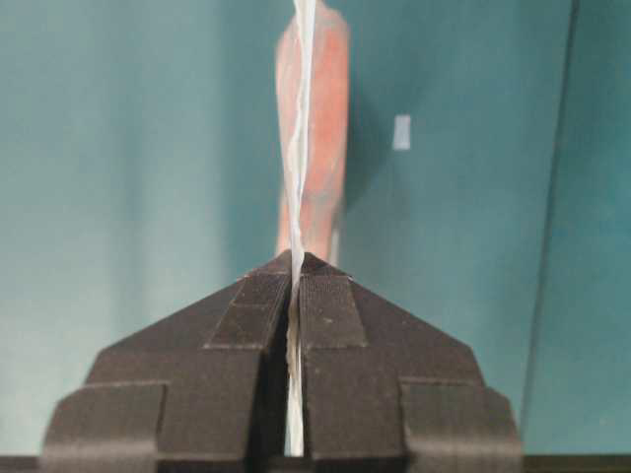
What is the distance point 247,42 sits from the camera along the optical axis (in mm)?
325

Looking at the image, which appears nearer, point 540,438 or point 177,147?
point 177,147

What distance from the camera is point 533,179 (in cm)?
35.9

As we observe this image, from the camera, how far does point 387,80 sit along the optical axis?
1.101 feet

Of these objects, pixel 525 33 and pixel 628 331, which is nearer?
pixel 525 33

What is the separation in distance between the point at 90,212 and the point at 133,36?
0.318 feet

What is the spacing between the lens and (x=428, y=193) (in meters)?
0.358

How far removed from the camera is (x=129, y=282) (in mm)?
366

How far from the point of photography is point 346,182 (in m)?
0.353

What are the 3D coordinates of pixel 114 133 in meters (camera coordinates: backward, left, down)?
(-0.337, 0.103, -0.059)

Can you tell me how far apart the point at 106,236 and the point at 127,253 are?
15mm

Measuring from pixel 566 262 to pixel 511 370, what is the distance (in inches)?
2.99

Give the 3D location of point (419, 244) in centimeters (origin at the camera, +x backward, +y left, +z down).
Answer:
(-36.8, -6.2, 0.0)

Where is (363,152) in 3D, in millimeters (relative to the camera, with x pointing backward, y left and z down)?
(-348, -28, -51)

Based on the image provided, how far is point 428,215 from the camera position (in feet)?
1.189

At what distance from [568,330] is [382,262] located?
12.6 centimetres

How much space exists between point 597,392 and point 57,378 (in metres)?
0.337

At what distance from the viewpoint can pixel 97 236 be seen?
0.356 m

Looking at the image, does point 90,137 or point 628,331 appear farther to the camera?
point 628,331

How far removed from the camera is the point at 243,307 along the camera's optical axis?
0.346 ft

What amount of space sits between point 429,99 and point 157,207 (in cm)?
15.8
